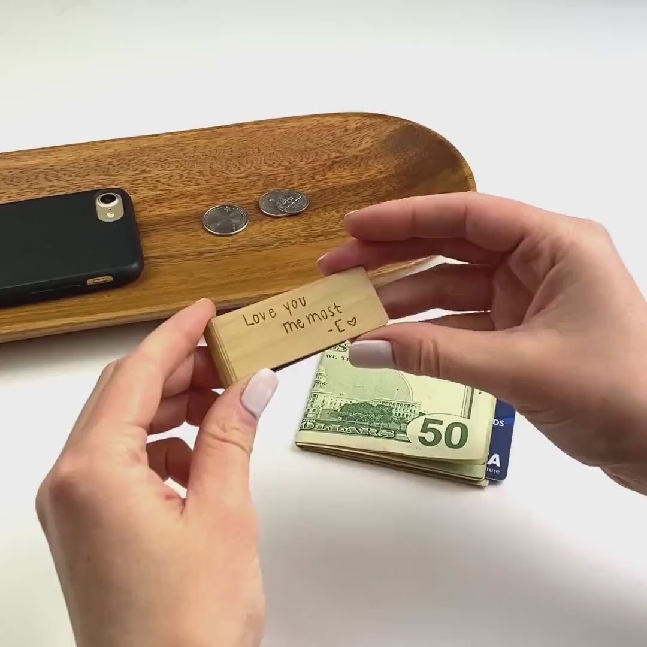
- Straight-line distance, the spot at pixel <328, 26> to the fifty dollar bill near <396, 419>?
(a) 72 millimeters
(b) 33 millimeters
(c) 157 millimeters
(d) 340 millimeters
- d
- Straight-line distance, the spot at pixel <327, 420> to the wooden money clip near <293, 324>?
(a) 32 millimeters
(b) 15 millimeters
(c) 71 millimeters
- c
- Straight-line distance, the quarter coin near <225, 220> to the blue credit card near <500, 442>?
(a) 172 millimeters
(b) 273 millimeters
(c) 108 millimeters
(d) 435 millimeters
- a
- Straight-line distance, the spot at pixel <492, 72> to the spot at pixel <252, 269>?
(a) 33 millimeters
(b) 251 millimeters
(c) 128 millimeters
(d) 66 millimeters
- b
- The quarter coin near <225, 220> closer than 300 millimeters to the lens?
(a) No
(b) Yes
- a
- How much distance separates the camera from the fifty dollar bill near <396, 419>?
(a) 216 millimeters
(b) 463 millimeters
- b
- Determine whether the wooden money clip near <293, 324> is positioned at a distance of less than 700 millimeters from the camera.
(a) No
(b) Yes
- b
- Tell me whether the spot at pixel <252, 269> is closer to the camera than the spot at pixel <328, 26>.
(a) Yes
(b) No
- a
